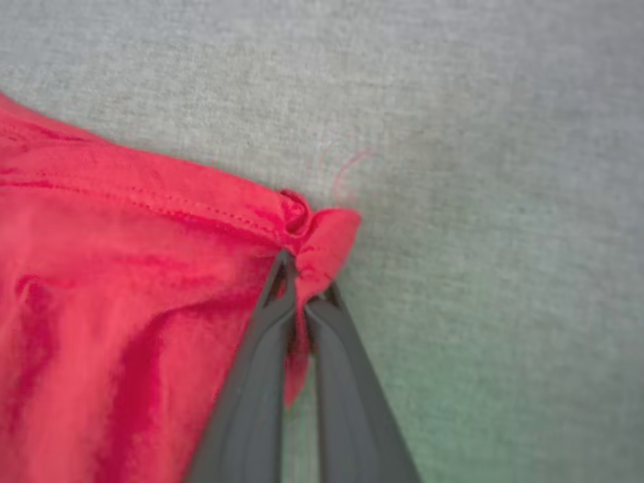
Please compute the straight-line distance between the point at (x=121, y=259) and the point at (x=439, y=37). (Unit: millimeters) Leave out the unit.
134

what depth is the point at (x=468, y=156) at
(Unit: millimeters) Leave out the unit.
108

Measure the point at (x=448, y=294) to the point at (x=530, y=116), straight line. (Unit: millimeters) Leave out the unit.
63

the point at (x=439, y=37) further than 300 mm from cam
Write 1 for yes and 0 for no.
0

